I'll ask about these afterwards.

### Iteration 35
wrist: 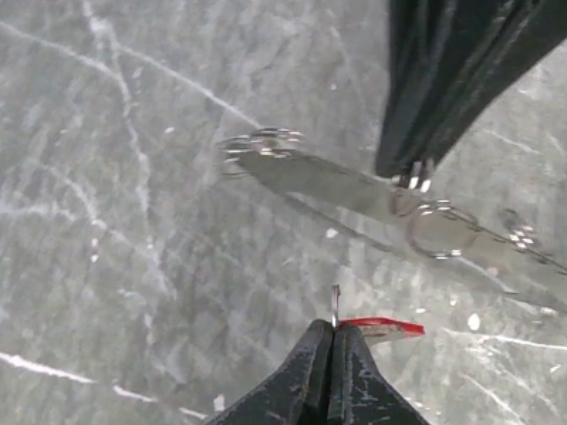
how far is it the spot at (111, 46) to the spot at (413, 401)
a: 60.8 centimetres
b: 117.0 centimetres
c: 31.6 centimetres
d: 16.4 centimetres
c
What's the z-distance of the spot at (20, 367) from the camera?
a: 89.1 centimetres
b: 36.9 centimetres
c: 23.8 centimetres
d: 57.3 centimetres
b
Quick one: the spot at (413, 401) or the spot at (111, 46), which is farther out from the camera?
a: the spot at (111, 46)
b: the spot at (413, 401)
a
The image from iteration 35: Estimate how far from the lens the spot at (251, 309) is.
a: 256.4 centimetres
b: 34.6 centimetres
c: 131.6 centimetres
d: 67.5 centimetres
b

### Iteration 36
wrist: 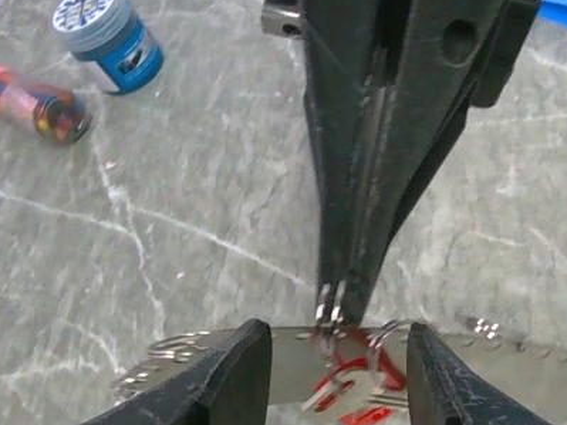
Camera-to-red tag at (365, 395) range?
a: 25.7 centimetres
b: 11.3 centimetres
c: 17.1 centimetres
c

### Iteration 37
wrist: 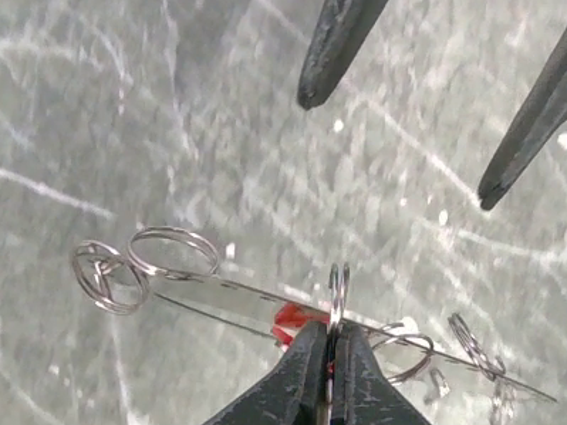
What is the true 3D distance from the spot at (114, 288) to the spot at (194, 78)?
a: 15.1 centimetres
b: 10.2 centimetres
a
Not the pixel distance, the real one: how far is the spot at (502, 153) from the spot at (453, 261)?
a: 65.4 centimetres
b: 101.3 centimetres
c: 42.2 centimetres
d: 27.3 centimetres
d
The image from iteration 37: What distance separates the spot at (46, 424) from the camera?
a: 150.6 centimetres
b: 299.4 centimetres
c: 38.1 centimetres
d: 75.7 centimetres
c
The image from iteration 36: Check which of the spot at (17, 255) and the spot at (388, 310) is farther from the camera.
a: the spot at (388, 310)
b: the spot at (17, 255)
b
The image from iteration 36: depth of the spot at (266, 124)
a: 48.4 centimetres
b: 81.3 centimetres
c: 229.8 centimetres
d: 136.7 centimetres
a
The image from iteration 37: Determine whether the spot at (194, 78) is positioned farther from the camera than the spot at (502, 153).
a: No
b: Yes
b
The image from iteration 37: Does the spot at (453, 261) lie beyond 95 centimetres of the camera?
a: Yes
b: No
b
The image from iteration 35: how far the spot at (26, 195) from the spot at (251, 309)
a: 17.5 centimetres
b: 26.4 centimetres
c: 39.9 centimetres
a
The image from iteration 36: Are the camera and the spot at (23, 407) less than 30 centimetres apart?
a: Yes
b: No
b
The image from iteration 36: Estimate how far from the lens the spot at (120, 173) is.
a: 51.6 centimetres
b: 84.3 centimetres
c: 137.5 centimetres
a
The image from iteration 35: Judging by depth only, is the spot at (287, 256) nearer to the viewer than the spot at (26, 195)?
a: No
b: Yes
b
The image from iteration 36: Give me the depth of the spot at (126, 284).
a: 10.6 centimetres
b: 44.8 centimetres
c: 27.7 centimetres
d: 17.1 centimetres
b
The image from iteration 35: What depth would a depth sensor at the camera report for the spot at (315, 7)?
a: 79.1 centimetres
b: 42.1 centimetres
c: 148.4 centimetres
b
